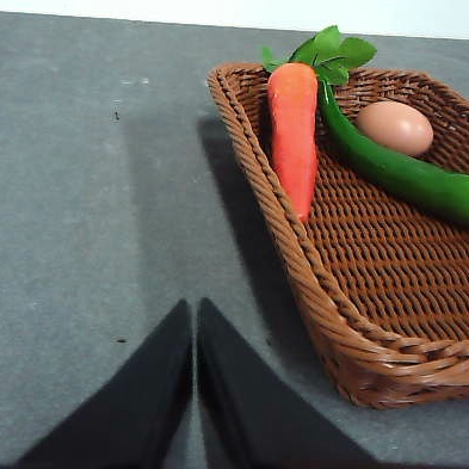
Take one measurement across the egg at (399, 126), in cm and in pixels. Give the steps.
Physical size ≈ 5.8 cm
Edge pixels: (359, 112), (432, 139)
Size in the image = √((432 - 359)² + (139 - 112)²) = 78 px
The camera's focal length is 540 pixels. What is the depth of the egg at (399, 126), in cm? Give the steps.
Depth = focal length × physical size / size in the image = 540 × 5.8 / 78 = 40.2 cm
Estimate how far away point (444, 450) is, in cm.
23.8
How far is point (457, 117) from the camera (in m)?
0.416
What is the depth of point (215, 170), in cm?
42.0
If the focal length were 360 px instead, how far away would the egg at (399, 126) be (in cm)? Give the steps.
Depth = focal length × physical size / size in the image = 360 × 5.8 / 78 = 26.8 cm
